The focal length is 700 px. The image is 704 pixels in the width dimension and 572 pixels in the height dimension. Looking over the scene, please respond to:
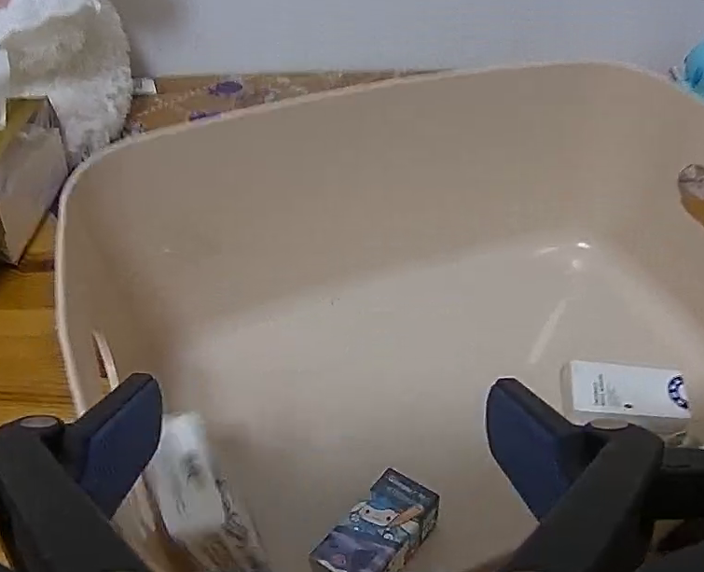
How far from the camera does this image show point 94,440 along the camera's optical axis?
11.0 centimetres

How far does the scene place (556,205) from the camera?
0.38 metres

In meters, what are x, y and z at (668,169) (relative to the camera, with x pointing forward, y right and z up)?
(0.337, 0.167, 0.058)

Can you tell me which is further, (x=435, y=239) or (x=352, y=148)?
(x=435, y=239)

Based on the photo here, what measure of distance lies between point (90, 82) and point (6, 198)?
0.412 ft

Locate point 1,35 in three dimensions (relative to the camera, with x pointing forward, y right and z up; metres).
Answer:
(0.368, -0.216, 0.150)

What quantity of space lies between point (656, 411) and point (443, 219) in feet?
0.48

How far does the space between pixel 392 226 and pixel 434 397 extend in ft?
0.29

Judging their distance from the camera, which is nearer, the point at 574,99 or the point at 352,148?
the point at 352,148

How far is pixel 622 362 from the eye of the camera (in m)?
0.34

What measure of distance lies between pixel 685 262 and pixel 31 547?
347mm

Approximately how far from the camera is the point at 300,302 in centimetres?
35.1

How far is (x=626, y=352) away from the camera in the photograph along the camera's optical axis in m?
0.35

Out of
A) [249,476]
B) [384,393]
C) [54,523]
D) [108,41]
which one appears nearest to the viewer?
[54,523]

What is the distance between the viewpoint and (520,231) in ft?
1.26

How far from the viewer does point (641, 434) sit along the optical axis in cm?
9.9

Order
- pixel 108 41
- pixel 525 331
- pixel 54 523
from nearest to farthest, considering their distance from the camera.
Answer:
pixel 54 523 → pixel 525 331 → pixel 108 41

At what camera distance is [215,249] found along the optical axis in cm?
30.9

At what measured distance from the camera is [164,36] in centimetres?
53.6

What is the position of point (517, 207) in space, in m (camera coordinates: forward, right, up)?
(0.375, 0.092, 0.042)

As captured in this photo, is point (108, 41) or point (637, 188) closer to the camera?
point (637, 188)

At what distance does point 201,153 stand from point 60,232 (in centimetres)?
8.0

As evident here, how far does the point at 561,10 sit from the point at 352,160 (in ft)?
1.16
